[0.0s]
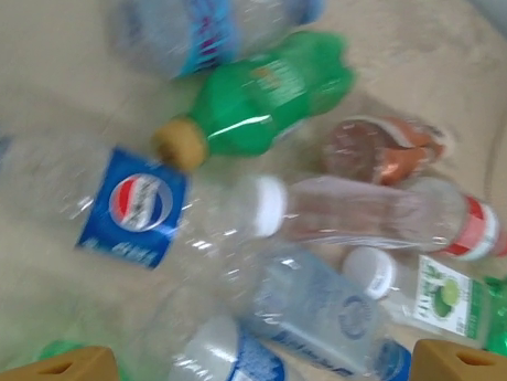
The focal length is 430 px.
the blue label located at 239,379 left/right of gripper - Left
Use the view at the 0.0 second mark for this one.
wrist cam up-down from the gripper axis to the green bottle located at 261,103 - 1.3 centimeters up
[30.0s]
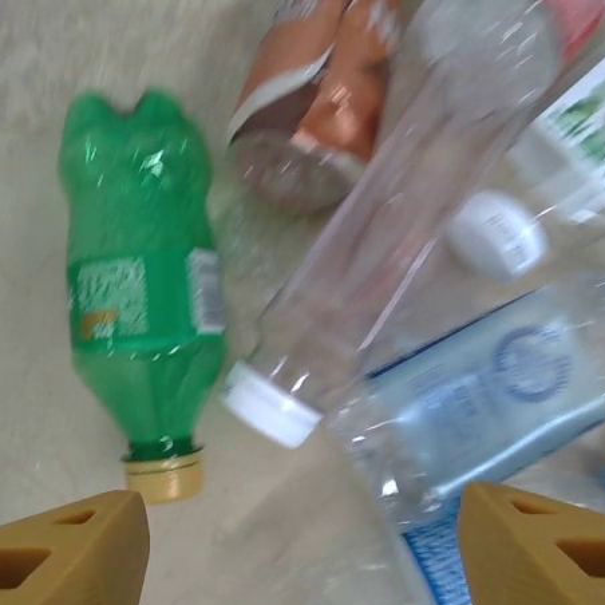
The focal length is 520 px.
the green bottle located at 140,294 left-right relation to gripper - Left
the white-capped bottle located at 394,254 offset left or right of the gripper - 3.5 centimeters right
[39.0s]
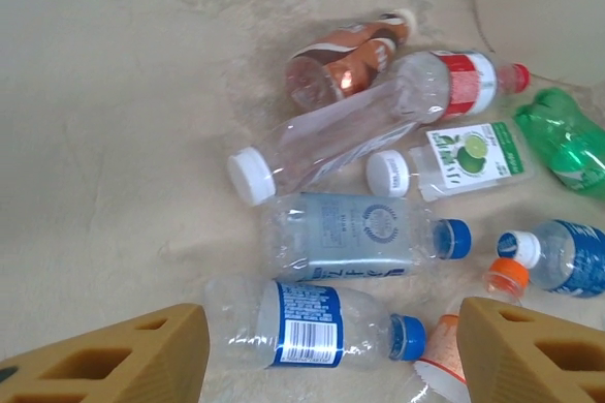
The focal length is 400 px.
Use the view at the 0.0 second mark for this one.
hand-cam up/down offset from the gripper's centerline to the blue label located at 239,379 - 10.9 centimeters down
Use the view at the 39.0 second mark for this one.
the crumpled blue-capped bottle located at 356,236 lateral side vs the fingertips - Right
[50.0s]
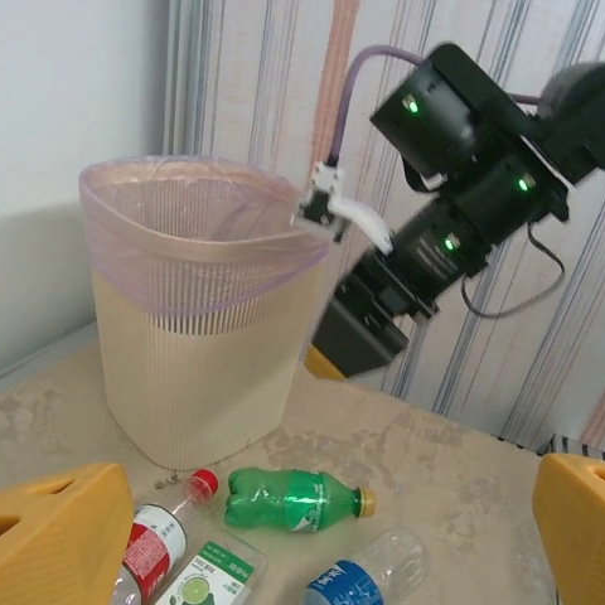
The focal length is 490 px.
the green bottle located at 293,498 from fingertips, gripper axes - 3.5 centimeters left, 33.5 centimeters down, 29.5 centimeters forward
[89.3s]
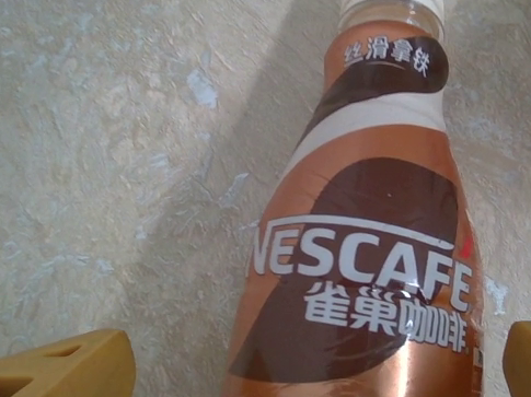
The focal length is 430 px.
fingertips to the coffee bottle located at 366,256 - 2.8 centimeters
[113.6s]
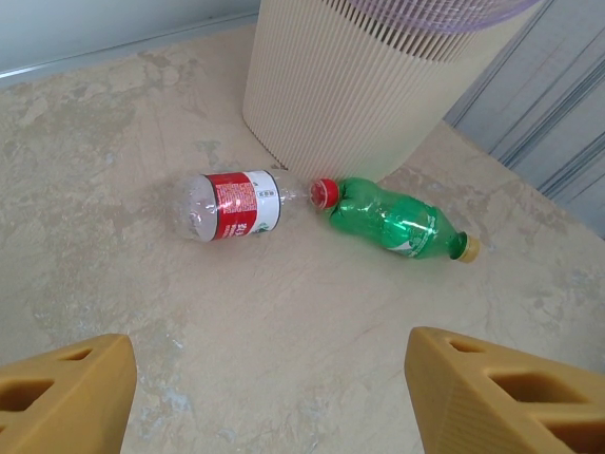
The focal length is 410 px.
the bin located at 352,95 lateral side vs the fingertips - Right
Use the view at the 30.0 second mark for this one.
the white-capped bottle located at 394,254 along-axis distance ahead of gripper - 11.6 centimeters
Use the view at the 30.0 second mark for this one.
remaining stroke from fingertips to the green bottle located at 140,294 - 10.2 centimeters
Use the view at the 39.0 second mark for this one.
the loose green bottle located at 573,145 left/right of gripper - Right
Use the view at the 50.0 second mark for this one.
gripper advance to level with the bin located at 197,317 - 34.1 centimeters
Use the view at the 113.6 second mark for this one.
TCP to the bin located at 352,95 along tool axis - 31.9 centimeters
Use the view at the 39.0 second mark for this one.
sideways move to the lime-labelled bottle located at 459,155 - 11.2 centimeters right
